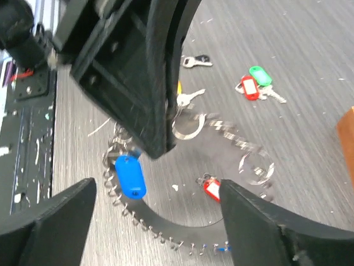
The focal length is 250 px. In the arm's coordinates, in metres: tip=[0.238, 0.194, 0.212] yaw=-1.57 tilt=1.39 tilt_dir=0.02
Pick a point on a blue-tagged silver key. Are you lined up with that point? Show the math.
Blue-tagged silver key: pixel (130, 177)
Spot straight below the gripper: (171, 227)
Gap right in the image ≈ -0.028 m
Gap up in the image ≈ 0.027 m
Image right, in the arm's axes = (cos(yaw), sin(yaw)) = (cos(-1.57), sin(-1.57)) = (0.001, -1.000)
Image up, in the arm's axes = (-sin(yaw), cos(yaw)) = (1.000, 0.001)
Move = gap right × image right + gap up × image up = -0.028 × (0.001, -1.000) + 0.027 × (1.000, 0.001) = (0.027, 0.028) m
New position = tip + move = (0.238, 0.194) + (0.027, 0.028) = (0.265, 0.222) m
Length of the move = √(0.027² + 0.028²) = 0.039 m
Lined up (within 0.02 m)? 0.039 ≥ 0.02, so no
